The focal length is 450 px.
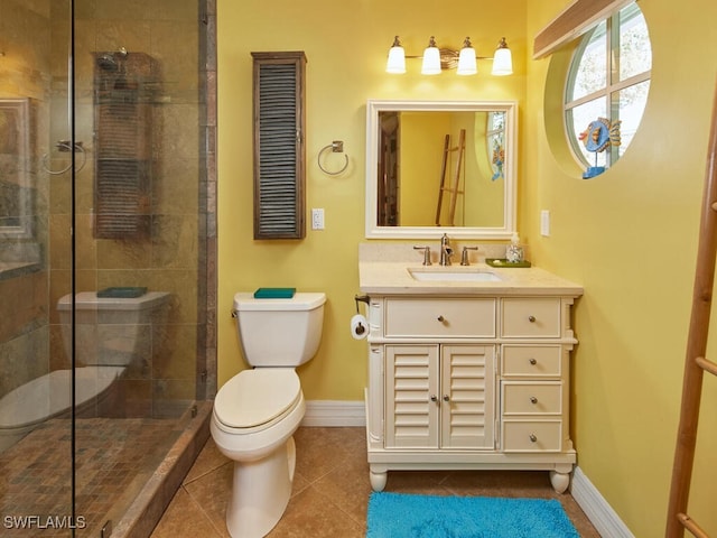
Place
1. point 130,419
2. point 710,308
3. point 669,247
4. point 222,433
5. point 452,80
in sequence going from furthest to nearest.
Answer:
point 452,80 → point 130,419 → point 222,433 → point 669,247 → point 710,308

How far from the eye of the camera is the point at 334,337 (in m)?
2.44

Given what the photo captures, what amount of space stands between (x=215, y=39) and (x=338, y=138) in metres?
0.80

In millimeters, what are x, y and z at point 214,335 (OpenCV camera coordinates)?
(-773, 358, 2432)

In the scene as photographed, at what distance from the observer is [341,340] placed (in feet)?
8.02

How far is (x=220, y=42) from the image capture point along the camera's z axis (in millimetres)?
2309

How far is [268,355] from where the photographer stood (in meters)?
2.18

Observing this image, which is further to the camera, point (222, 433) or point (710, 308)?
point (222, 433)

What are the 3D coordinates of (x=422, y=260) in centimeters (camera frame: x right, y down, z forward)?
(34, -4, 237)

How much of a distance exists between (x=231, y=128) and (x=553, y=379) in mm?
1923

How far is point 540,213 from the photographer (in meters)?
2.19

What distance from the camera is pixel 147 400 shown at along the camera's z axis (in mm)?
2055

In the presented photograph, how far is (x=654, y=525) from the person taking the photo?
4.42 feet

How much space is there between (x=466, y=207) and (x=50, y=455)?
2.06m

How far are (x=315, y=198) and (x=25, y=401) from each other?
1.48 meters

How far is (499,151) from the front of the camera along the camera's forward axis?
236cm

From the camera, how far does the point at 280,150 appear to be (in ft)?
7.37

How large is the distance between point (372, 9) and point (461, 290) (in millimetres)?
1549

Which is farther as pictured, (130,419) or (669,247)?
(130,419)

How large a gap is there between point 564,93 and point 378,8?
1.02m

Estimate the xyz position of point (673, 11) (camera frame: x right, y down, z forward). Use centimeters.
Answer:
(89, -73, 128)

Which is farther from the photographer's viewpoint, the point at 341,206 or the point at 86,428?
the point at 341,206

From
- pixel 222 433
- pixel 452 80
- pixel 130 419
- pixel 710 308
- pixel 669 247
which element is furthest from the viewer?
pixel 452 80
